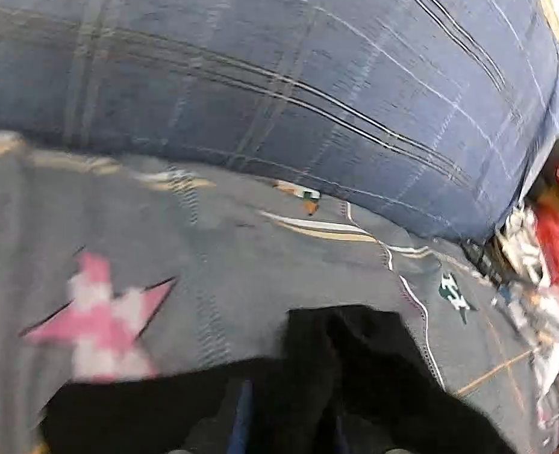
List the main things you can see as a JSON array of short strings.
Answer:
["blue plaid fabric", "grey patterned fabric", "pink star", "black gripper"]
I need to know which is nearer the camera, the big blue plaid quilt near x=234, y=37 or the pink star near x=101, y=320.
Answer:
The pink star sits closer.
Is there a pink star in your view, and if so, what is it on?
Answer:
Yes, there is a pink star on the grey fabric.
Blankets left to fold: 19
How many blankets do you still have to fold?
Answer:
19 blankets
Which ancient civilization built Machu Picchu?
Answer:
The Inca
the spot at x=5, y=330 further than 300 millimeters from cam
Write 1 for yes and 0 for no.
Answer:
0
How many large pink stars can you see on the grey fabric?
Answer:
You can see one large pink star.
